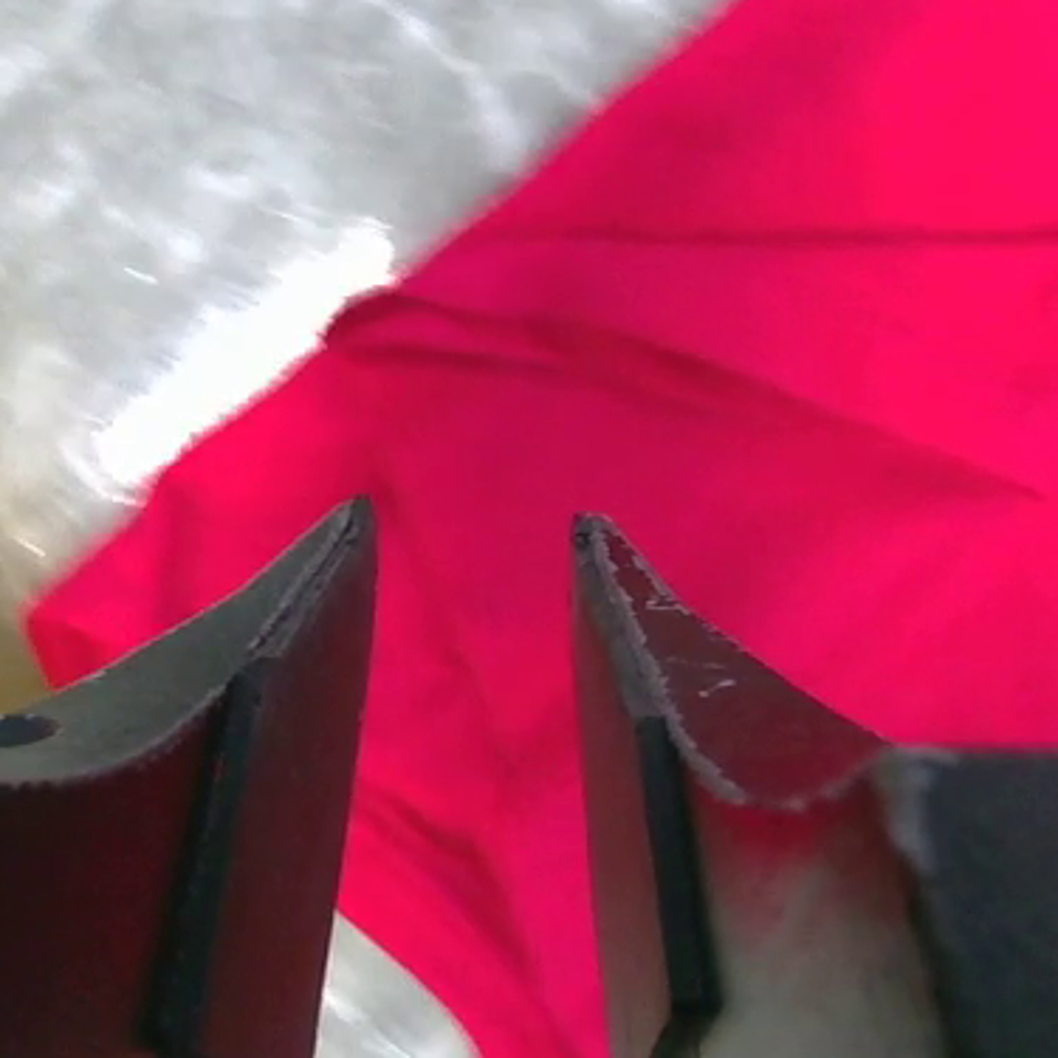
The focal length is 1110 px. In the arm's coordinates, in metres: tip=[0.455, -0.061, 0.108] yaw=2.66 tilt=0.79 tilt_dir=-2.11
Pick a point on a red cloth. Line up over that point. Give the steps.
Red cloth: at (966, 314)
Spot straight below the gripper: (470, 445)
Error right in the picture ≈ 0.109 m
Error up in the picture ≈ 0.029 m
Picture right, in the arm's axes = (cos(yaw), sin(yaw)) = (cos(2.66), sin(2.66)) = (-0.886, 0.463)
Picture up, in the arm's axes = (-sin(yaw), cos(yaw)) = (-0.463, -0.886)
Move = error right × picture right + error up × picture up = 0.109 × (-0.886, 0.463) + 0.029 × (-0.463, -0.886) = (-0.110, 0.025) m
Goal = tip + move = (0.455, -0.061) + (-0.110, 0.025) = (0.345, -0.036) m
Length of the move = √((-0.110)² + 0.025²) = 0.113 m
Lined up before the move (within 0.02 m)? 0.113 ≥ 0.02, so no
